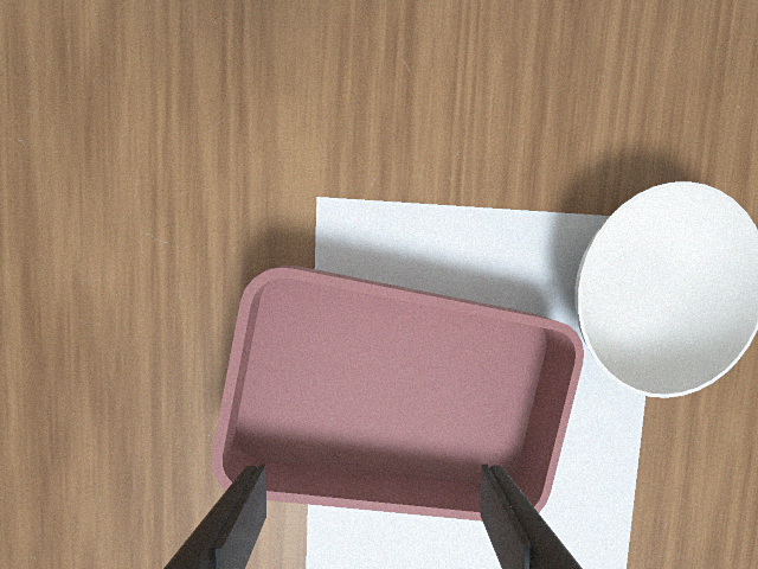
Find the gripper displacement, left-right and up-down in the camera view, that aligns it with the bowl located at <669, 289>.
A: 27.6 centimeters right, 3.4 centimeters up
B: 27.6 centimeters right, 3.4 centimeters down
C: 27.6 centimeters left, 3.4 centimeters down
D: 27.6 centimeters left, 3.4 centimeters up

A

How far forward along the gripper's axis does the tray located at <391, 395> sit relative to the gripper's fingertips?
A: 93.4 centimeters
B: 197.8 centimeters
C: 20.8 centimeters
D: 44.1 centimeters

C

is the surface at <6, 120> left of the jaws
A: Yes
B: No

A

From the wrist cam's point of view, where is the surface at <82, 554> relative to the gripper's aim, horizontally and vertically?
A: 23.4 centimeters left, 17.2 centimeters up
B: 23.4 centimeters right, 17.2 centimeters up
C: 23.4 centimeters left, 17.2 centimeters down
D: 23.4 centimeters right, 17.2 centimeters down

C

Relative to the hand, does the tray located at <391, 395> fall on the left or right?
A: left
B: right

B

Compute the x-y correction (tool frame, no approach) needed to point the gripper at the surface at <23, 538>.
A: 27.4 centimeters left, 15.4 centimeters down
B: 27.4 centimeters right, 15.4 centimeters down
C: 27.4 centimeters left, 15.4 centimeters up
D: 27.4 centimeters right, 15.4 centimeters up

A

